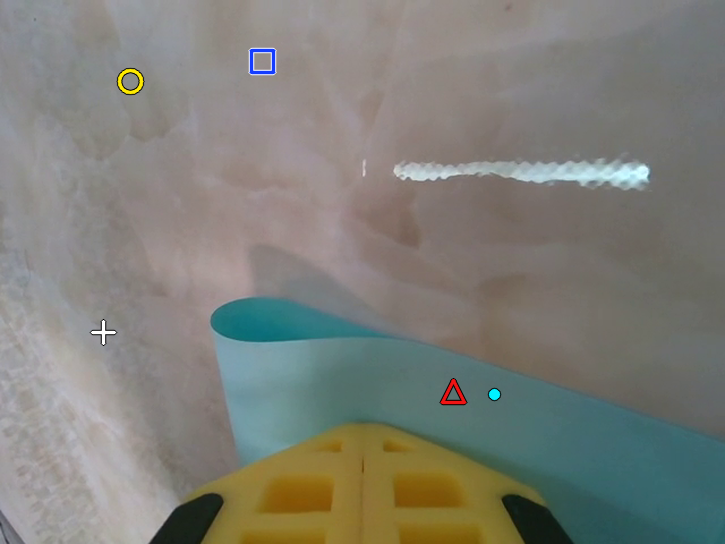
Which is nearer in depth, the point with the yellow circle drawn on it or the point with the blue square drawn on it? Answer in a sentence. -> Closer: the point with the blue square drawn on it
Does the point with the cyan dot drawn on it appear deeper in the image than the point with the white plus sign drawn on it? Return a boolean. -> False
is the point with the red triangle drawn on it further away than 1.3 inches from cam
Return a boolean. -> True
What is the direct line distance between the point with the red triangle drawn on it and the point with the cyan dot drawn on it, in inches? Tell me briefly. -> About 0.3 inches.
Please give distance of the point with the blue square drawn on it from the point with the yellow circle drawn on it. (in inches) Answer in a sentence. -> That's roughly 1.9 inches.
